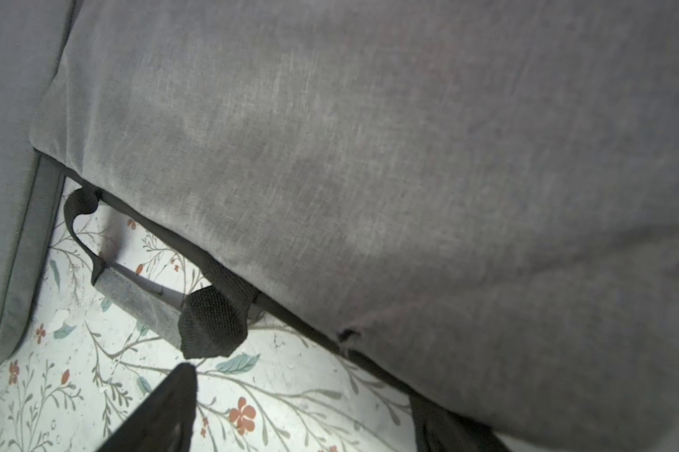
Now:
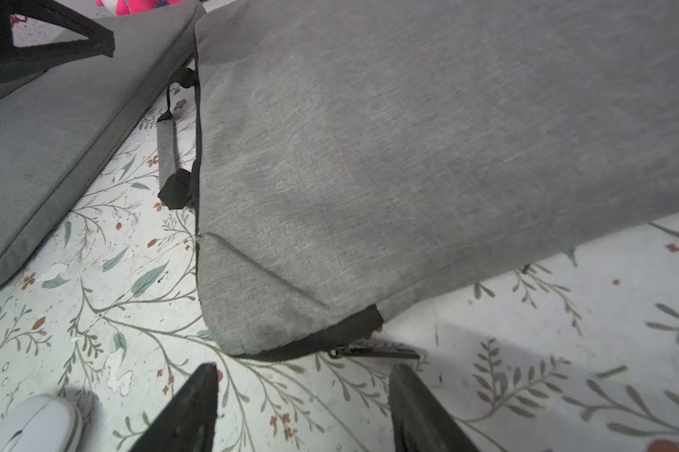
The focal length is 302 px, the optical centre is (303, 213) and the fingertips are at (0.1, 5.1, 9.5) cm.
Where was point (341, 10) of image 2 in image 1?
out of view
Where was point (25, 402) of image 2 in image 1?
out of view
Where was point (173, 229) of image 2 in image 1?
[155, 248]
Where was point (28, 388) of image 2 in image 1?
[79, 443]
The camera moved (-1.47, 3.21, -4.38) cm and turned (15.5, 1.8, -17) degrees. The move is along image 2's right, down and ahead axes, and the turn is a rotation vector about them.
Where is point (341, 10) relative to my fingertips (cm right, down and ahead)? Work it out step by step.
Match in image 1: out of view, so can't triangulate
Depth ≈ 24.3 cm
Right of the camera ≈ 3.1 cm
Down from the camera ≈ -15.3 cm
From the fingertips = (right, down, depth) - fingertips = (3.1, -15.3, 24.3) - (0.1, 5.1, 9.5) = (3.0, -20.4, 14.8) cm
Would the fingertips close on that exact spot? no
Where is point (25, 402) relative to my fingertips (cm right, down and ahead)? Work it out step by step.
Match in image 1: out of view, so can't triangulate
Depth ≈ 17.3 cm
Right of the camera ≈ -16.0 cm
Down from the camera ≈ 10.2 cm
From the fingertips = (right, down, depth) - fingertips = (-16.0, 10.2, 17.3) - (0.1, 5.1, 9.5) = (-16.1, 5.1, 7.8) cm
Would the fingertips close on that exact spot? no
